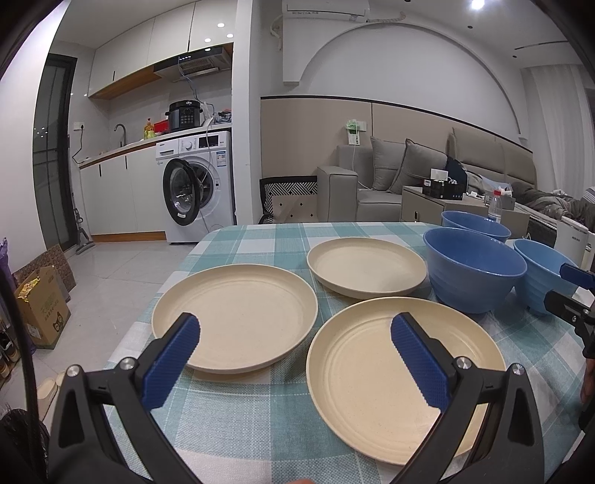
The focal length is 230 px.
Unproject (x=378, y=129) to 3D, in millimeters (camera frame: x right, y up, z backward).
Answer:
(777, 1112, -1851)

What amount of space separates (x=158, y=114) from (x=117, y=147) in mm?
689

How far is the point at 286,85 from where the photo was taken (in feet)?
5.713

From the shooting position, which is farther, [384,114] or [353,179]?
[384,114]

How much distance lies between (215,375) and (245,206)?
1.544 m

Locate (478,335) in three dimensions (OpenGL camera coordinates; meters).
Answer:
(0.198, -0.095, -0.174)

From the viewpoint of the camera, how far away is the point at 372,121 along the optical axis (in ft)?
5.990

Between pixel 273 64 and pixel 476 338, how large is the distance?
2381mm

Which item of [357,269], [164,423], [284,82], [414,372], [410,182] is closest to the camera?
[414,372]

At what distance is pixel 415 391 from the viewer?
150 mm

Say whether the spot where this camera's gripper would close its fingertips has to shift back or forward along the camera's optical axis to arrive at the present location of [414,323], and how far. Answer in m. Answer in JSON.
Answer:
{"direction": "back", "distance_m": 0.037}

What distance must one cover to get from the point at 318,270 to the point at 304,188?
180.8 cm

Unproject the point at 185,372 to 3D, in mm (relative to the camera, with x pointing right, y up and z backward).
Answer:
(-109, -123, -181)

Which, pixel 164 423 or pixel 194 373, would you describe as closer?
pixel 164 423

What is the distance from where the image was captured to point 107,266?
1.323 metres

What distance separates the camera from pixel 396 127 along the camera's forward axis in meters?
1.831

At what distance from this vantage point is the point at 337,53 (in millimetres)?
1587

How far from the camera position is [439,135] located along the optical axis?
181.9cm

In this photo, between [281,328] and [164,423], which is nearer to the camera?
[164,423]

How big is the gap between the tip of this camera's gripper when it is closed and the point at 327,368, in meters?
0.097

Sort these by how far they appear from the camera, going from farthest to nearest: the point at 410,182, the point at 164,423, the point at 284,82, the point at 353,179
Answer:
the point at 284,82 > the point at 410,182 > the point at 353,179 > the point at 164,423

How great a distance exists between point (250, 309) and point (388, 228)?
458mm

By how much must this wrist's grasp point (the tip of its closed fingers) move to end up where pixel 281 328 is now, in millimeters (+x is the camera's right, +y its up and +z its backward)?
(-16, -57, -117)

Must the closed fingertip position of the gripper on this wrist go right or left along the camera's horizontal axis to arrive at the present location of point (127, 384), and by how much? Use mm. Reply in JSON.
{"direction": "left", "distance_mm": 54}

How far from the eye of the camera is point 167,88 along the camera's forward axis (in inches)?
66.29

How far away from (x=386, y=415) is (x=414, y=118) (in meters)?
2.430

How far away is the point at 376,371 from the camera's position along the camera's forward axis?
0.181 metres
